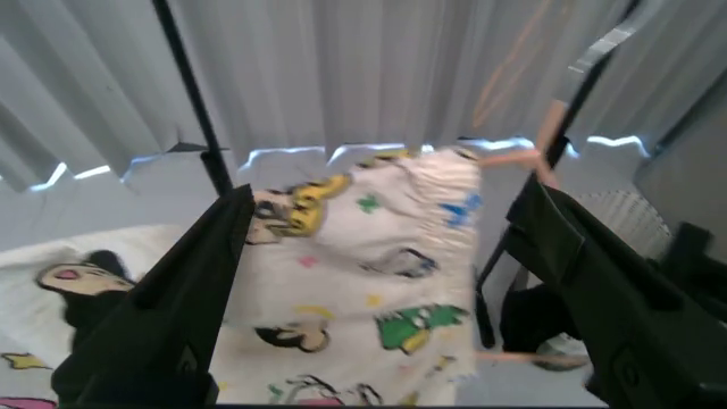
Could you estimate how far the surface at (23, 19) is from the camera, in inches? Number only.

46.3

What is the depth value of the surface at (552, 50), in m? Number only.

1.437

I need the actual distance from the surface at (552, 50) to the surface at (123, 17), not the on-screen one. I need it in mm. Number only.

1570

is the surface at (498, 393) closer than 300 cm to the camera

Yes.

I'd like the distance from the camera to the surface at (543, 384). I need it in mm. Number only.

1154

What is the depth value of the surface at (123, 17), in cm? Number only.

122.8

